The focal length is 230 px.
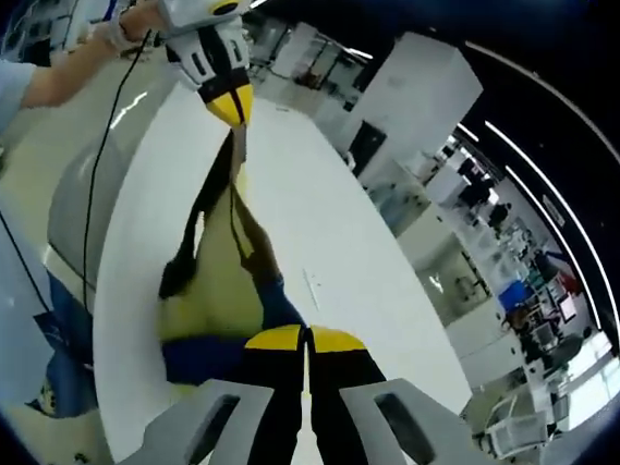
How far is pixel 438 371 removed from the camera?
662 mm

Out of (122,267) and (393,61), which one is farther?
(393,61)

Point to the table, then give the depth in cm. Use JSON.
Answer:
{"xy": [332, 246], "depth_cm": 85.0}

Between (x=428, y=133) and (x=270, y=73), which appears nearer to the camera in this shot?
(x=428, y=133)

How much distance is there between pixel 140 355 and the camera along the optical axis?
1.034 feet

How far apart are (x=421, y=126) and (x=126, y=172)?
10.281 ft

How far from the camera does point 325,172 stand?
49.49 inches

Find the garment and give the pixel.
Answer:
(218, 284)

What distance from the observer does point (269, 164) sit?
1014mm

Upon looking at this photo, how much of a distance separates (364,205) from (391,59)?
2.895 m

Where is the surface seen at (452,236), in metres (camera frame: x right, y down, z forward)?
(1.490, 0.057, 2.086)

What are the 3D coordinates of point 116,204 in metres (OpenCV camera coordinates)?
(-0.549, -0.075, 0.480)

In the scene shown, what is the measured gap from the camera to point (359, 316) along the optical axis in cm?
68.2

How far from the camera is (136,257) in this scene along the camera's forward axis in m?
0.441

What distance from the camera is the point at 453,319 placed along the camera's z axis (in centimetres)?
253.6

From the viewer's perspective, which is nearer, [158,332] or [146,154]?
[158,332]

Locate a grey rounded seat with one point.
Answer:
(71, 208)

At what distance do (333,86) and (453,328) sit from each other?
6119mm

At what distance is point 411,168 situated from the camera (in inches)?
98.43

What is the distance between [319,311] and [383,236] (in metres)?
0.611
